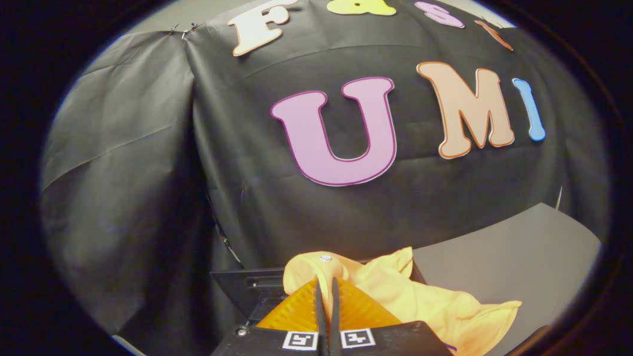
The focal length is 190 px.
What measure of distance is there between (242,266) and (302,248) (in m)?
0.202

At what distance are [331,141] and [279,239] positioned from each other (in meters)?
0.355

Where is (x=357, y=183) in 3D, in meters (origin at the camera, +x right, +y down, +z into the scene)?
(0.105, 0.015, 0.491)

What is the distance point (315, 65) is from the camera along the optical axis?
0.415 metres

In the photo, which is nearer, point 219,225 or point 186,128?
point 186,128

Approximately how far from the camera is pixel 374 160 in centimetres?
46.5

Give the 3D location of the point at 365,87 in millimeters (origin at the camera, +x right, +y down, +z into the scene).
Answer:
(109, -249, 406)

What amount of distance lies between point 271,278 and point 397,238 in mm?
388

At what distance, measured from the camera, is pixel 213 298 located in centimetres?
38.7

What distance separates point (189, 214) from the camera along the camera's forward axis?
1.345ft

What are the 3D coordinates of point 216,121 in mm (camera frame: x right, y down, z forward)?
(-281, -188, 474)

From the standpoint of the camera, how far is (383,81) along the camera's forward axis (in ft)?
1.281

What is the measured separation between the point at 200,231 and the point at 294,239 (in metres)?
0.280

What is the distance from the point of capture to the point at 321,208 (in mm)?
526

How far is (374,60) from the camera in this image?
0.383 meters

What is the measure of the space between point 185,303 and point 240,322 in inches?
8.43

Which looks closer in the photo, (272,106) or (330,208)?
(272,106)

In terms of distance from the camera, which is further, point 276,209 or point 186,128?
point 276,209

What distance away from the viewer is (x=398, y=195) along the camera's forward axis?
481 mm

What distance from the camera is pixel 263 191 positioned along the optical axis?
20.90 inches

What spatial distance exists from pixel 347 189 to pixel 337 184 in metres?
0.030
